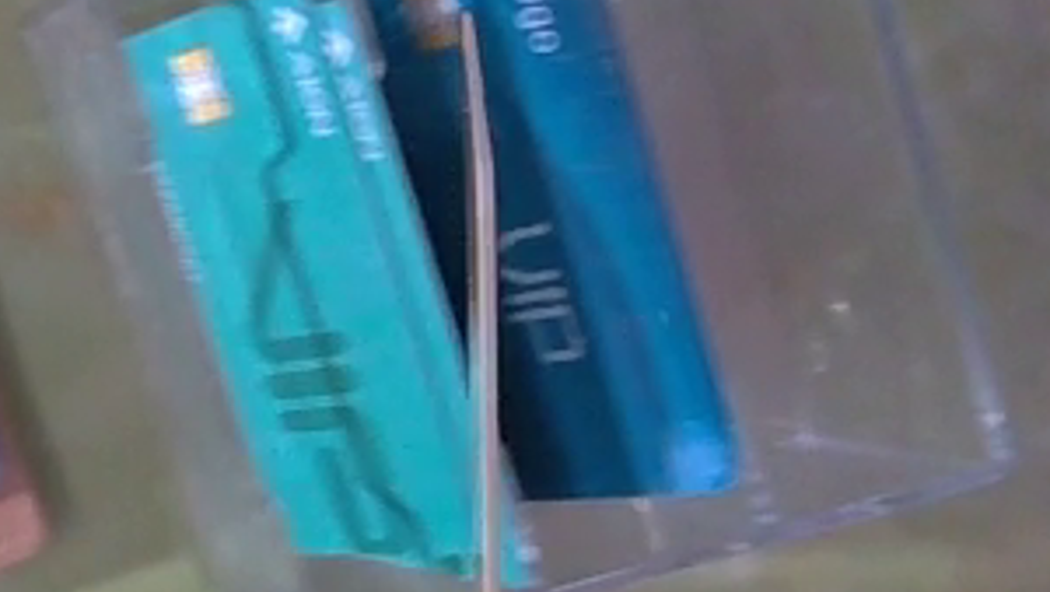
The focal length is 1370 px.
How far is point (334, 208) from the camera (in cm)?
19.2
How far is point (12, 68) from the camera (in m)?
0.226
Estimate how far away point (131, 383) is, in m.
0.232
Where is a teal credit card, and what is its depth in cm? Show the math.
Location: (292, 204)
Endpoints: (222, 5), (409, 567)
Size in the image = √((409 − 222)² + (567 − 5)²) = 592 px
Actual size ≈ 8.7 cm
Distance = focal length × actual size / size in the image = 1370 × 8.7 / 592 = 20.1 cm
